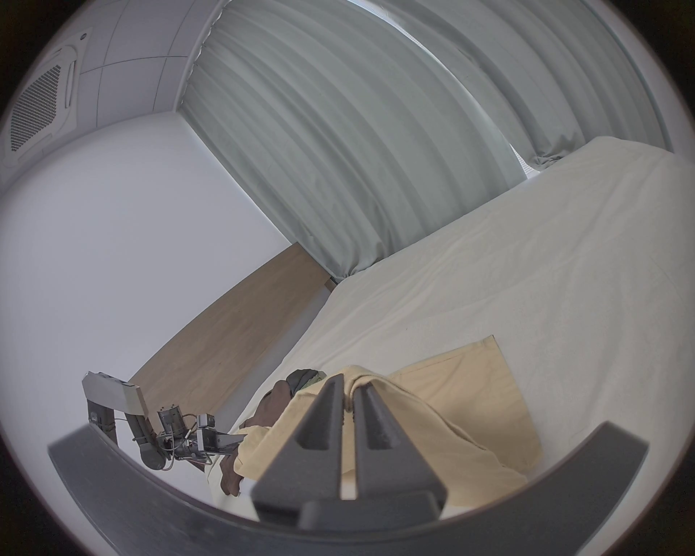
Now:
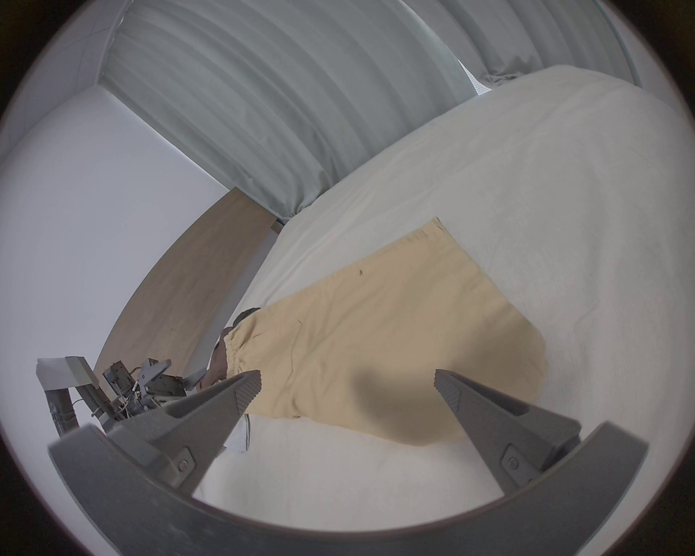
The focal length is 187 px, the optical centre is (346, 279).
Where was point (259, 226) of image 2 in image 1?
[314, 281]
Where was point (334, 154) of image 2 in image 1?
[392, 227]
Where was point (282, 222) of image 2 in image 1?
[336, 281]
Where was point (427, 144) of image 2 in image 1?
[483, 237]
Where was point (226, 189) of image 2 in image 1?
[288, 242]
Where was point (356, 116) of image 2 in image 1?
[415, 196]
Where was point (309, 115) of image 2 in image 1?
[373, 190]
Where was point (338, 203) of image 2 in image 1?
[396, 282]
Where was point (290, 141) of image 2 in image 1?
[353, 211]
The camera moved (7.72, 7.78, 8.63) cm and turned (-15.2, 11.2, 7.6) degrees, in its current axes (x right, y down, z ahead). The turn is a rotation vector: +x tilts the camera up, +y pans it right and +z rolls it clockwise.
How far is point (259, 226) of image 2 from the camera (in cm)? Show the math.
In image 1: (314, 281)
Lens distortion: too large to triangulate
Depth by eye ≈ 118.6 cm
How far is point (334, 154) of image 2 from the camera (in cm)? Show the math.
In image 1: (392, 227)
Lens distortion: too large to triangulate
Depth by eye ≈ 94.4 cm
